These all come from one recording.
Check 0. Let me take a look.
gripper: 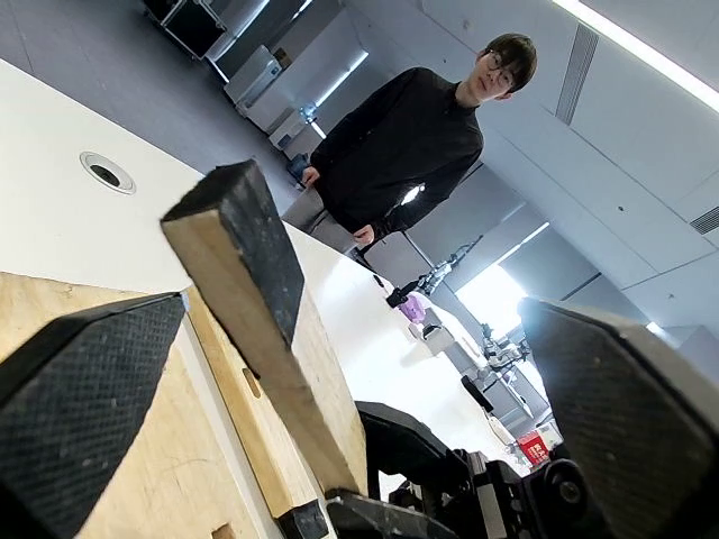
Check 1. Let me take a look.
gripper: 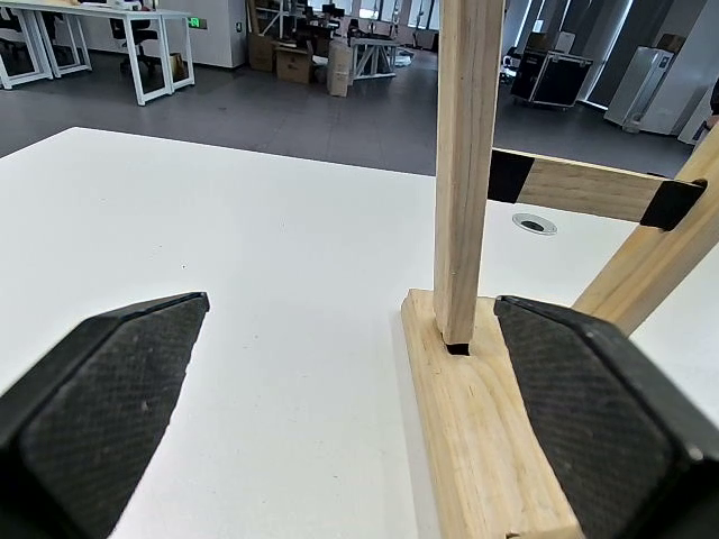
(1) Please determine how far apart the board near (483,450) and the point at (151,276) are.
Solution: 0.279 m
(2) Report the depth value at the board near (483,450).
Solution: 0.180 m
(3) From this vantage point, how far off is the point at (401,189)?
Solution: 0.502 m
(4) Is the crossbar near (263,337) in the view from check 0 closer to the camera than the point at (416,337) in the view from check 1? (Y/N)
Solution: Y
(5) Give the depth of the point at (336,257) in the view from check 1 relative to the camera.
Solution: 0.348 m
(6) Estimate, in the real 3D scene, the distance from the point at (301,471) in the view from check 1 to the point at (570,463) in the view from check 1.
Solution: 0.149 m
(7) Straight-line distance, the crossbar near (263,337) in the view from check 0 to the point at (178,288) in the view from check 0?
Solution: 0.314 m
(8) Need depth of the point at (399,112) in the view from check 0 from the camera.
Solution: 1.341 m
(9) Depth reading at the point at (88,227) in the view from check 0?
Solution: 0.294 m
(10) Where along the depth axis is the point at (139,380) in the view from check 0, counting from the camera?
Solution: 0.072 m
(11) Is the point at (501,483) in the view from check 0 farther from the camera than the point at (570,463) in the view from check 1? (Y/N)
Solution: Y
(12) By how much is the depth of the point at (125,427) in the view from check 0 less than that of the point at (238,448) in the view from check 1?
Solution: 0.121 m
